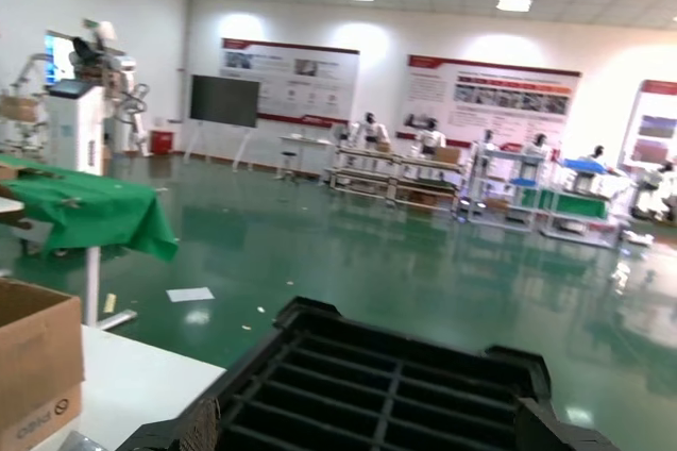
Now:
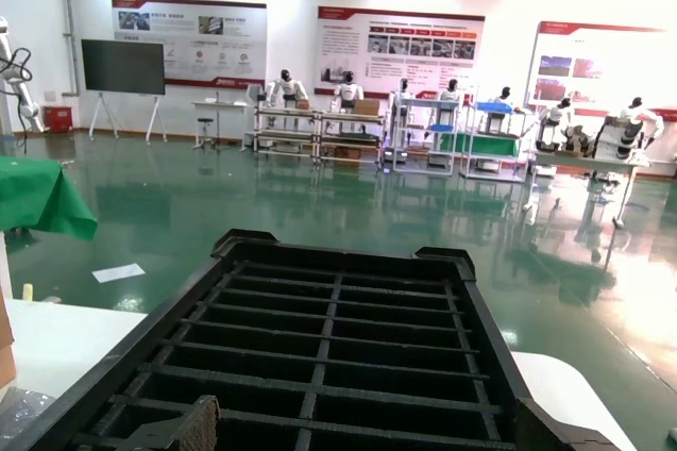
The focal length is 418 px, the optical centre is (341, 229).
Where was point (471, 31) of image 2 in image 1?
[564, 86]
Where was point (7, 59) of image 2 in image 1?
[128, 92]
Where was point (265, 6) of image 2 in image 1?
[358, 53]
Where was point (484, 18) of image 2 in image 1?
[579, 74]
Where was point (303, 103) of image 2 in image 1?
[384, 146]
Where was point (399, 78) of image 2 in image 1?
[483, 128]
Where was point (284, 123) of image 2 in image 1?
[363, 164]
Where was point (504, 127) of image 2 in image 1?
[594, 187]
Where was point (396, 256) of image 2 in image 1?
[464, 349]
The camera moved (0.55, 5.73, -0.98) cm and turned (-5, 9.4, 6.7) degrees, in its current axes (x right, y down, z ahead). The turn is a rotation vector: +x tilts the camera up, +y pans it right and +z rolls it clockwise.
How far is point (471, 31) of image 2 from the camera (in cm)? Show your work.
Match in image 1: (564, 86)
Lens distortion: small
With the camera's turn undone = (564, 86) rotated by (5, -9.4, -6.7) degrees = (469, 34)
Shift in y = 34 - 31 = 3 px, too small to triangulate
Depth by eye ~ 592.2 cm
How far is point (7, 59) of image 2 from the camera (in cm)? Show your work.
Match in image 1: (128, 92)
Lens distortion: small
With the camera's turn undone = (128, 92) rotated by (5, -9.4, -6.7) degrees = (4, 67)
Shift in y = 67 - 59 = 8 px, too small to triangulate
Depth by eye ~ 271.6 cm
